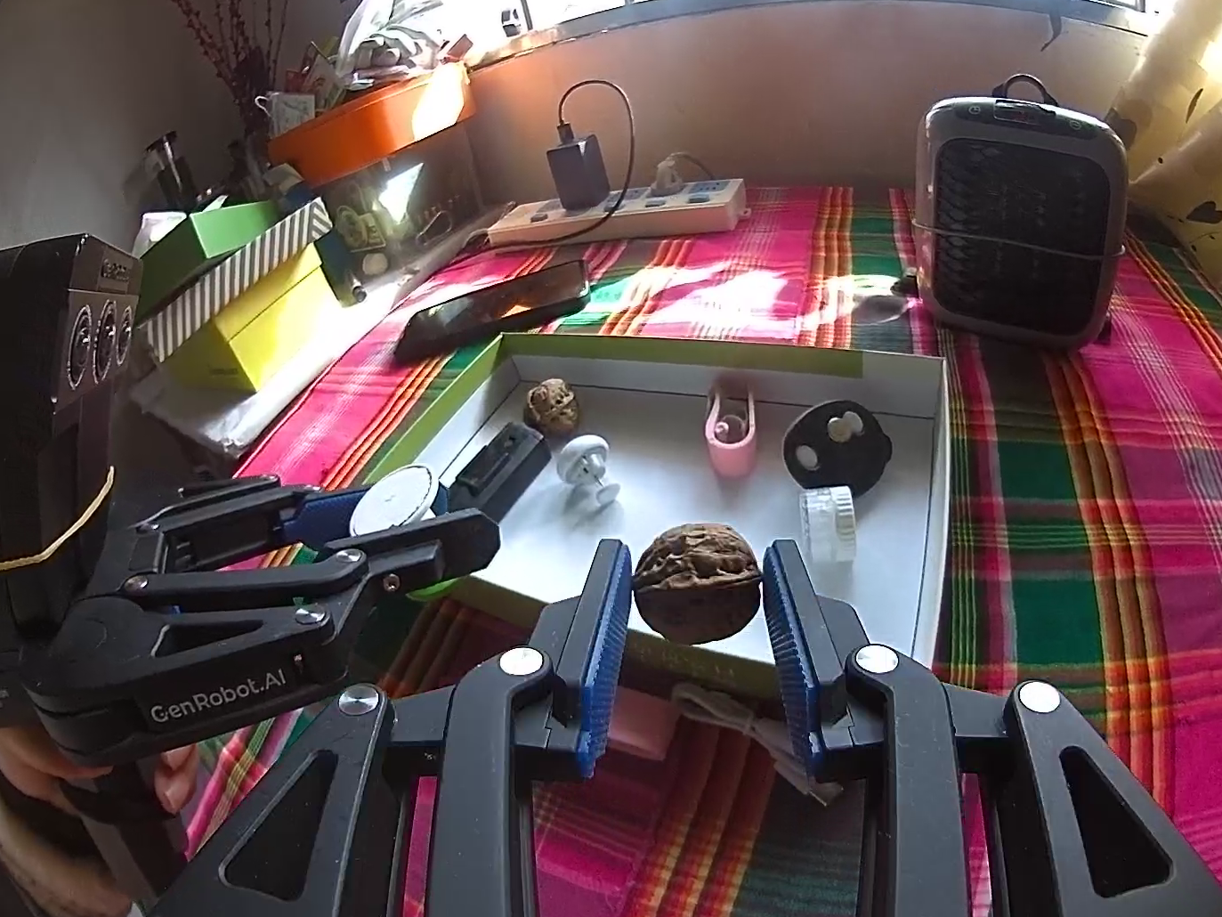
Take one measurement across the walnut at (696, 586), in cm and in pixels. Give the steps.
True span ≈ 2.8 cm
Opposite edges: (696, 523), (696, 644)
Apparent span = 644 - 523 = 121 px
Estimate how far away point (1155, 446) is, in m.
0.198
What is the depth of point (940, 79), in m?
0.418
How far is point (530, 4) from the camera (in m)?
0.508
